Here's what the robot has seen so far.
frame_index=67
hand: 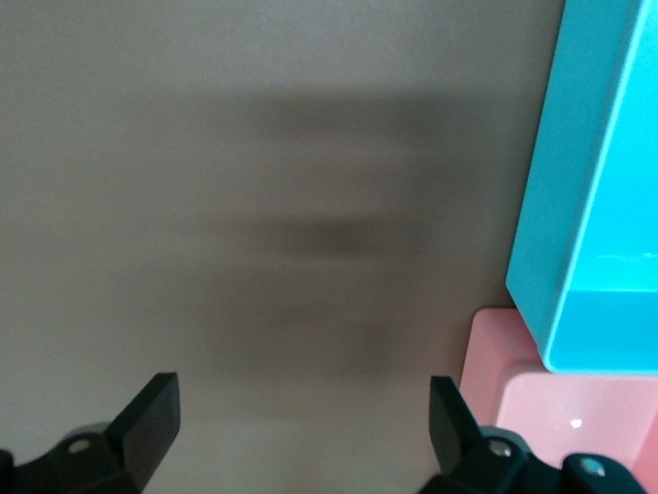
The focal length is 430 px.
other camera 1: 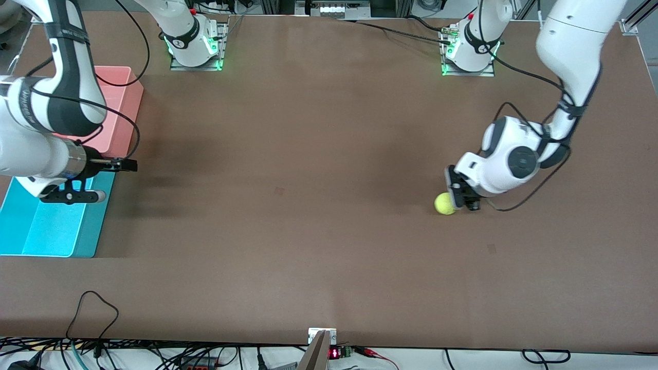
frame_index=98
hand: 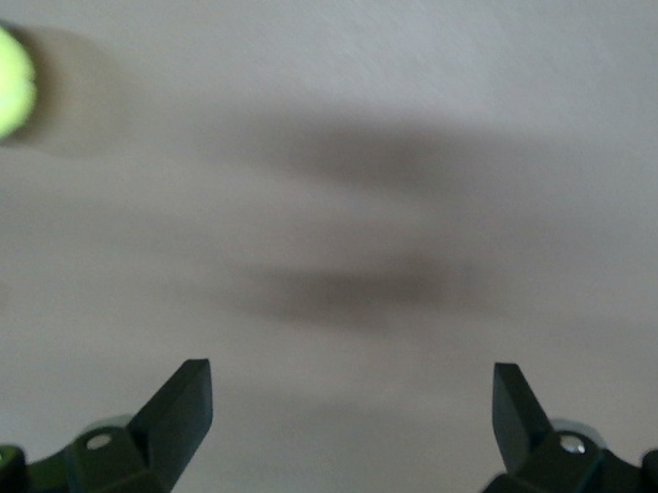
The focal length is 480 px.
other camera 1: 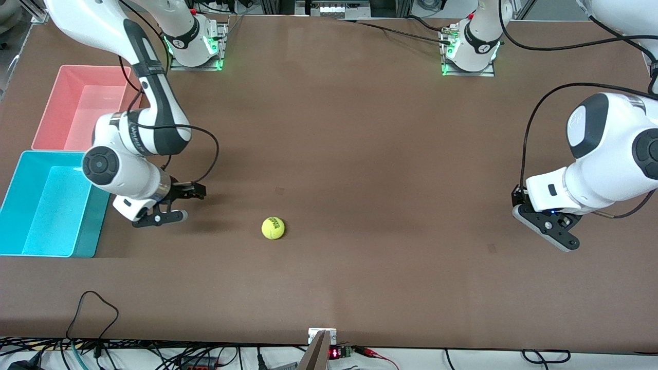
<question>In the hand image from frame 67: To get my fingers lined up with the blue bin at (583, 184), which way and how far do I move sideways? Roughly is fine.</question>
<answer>165 mm right</answer>
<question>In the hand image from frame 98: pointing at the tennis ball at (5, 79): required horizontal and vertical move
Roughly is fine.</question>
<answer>179 mm left; 110 mm up</answer>
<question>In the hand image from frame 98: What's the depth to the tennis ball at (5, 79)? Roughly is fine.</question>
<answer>~237 mm</answer>
